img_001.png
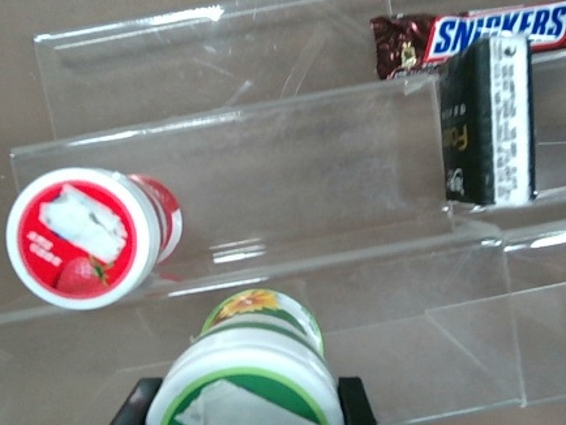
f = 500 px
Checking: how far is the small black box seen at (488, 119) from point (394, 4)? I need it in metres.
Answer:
0.173
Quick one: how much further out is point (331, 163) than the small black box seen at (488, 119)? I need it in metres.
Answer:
0.111
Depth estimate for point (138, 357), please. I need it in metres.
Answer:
0.224
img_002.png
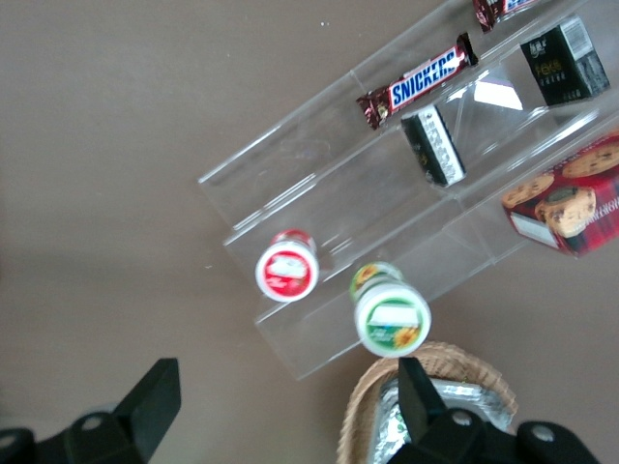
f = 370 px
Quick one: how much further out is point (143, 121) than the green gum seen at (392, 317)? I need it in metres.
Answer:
0.199
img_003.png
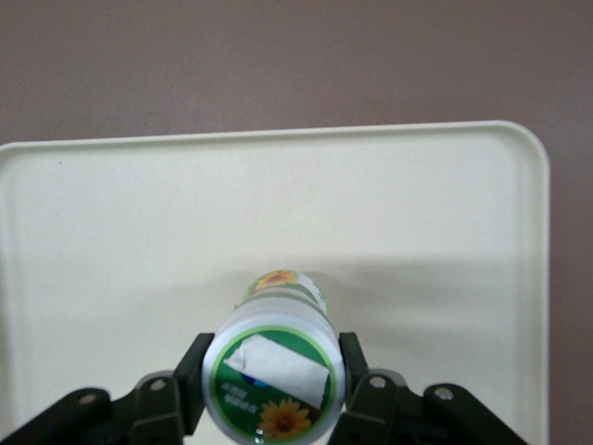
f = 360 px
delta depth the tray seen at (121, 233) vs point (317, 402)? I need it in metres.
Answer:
0.129
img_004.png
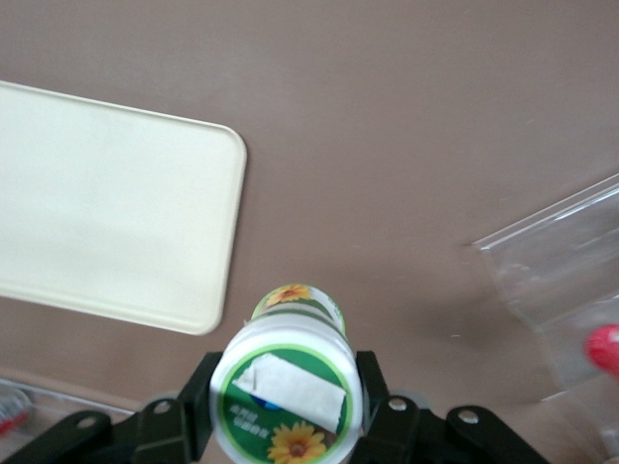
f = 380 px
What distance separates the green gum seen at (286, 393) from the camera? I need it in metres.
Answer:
0.129
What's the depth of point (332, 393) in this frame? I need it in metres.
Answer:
0.129
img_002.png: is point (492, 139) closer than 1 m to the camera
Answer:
Yes
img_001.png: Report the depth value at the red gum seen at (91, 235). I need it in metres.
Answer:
0.187
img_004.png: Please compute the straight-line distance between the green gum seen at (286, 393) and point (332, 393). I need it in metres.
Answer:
0.016
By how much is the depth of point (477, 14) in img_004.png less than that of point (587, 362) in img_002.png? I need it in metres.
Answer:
0.111
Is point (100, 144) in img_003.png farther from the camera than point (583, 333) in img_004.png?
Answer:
No
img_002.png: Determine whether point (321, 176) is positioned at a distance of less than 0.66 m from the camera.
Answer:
Yes
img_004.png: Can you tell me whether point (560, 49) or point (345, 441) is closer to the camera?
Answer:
point (345, 441)
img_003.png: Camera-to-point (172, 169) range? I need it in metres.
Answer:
0.253
